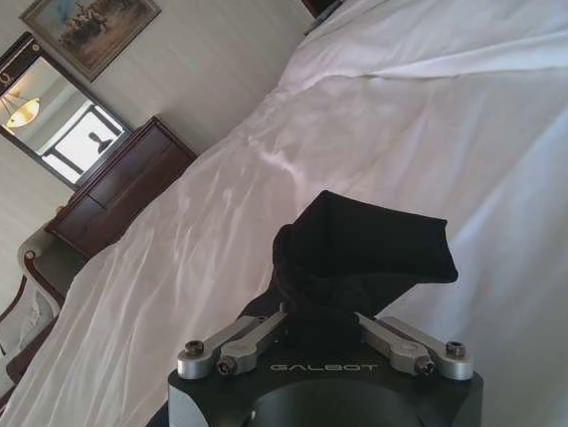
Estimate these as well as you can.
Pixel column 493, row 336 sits 0.227 m from the camera.
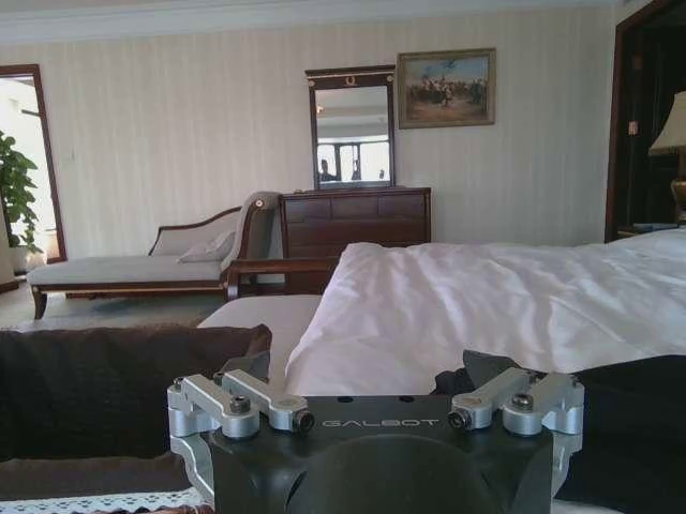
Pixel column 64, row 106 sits 3.683 m from the camera.
